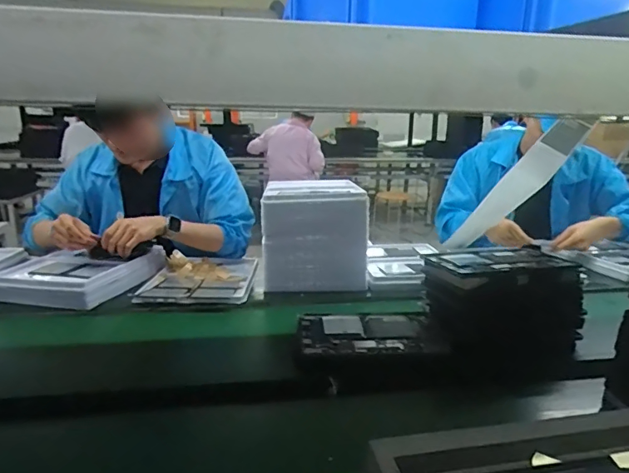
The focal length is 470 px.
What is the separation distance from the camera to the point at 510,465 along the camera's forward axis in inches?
15.49

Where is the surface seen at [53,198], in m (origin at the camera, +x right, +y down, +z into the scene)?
(-0.700, -0.102, 1.250)

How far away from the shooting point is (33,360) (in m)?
0.771

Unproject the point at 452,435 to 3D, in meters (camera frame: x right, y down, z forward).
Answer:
(0.120, 0.174, 0.407)

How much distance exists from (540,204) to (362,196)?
2.323 feet

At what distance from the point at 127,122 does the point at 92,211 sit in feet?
0.978

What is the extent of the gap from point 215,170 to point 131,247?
1.063 ft

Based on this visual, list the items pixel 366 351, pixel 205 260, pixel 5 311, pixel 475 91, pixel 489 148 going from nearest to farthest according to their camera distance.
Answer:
pixel 475 91 < pixel 366 351 < pixel 5 311 < pixel 205 260 < pixel 489 148

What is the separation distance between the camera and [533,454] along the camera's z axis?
0.410 m

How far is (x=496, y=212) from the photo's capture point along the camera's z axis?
1.254 meters

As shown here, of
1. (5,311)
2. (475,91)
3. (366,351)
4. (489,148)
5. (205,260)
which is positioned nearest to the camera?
(475,91)

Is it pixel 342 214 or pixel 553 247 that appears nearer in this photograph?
pixel 342 214

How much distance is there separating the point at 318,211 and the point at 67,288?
533 millimetres

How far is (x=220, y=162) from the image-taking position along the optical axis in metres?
1.275

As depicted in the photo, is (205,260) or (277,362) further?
(205,260)

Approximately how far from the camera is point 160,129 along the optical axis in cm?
125.6

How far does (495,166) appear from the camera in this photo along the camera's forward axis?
57.15 inches

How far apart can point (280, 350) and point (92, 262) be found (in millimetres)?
521

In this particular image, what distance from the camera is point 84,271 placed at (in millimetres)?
1033

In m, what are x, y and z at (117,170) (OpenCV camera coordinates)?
(-0.515, -0.173, 1.219)

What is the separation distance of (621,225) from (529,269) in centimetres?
63.5

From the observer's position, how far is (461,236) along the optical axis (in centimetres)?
132.4
